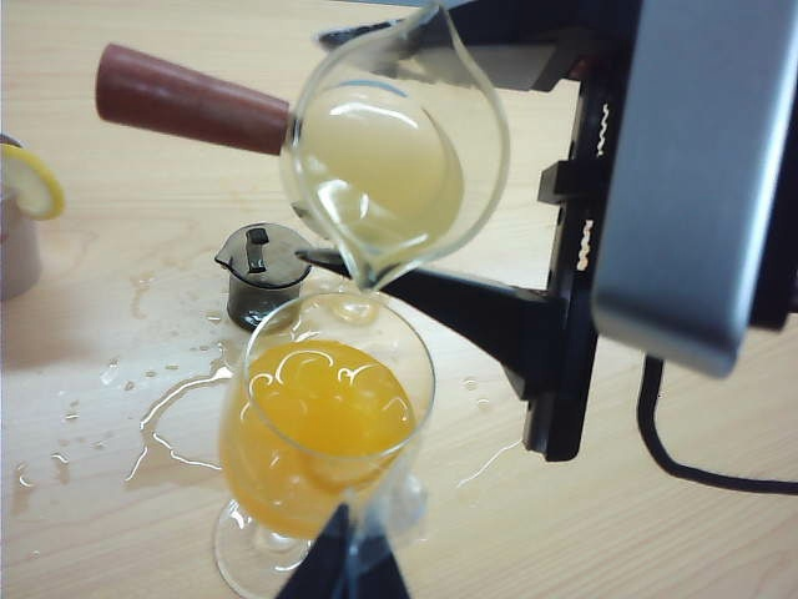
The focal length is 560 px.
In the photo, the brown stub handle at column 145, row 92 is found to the left of the gripper.
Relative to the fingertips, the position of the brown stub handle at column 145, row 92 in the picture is higher.
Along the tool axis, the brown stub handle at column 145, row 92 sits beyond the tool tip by 0.08 metres.
